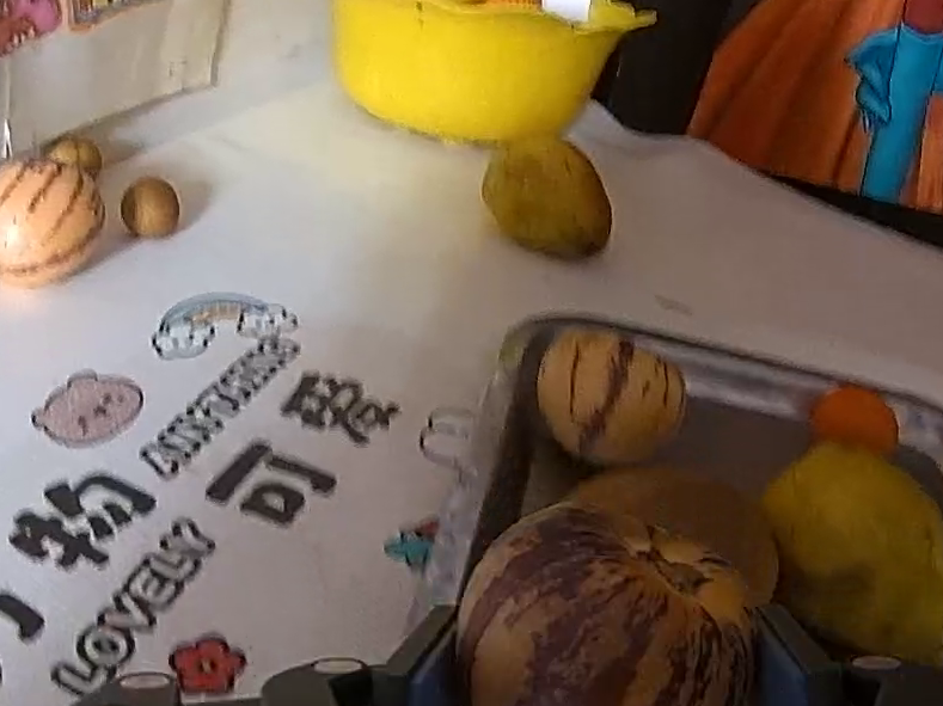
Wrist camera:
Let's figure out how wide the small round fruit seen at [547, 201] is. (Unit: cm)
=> 6.2 cm
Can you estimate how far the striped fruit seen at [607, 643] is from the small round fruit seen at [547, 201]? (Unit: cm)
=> 30.8 cm
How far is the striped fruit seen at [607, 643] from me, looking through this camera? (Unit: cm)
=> 12.1 cm
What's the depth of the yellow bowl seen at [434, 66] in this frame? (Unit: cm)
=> 45.8 cm
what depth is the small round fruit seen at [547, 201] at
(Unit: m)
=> 0.399 m
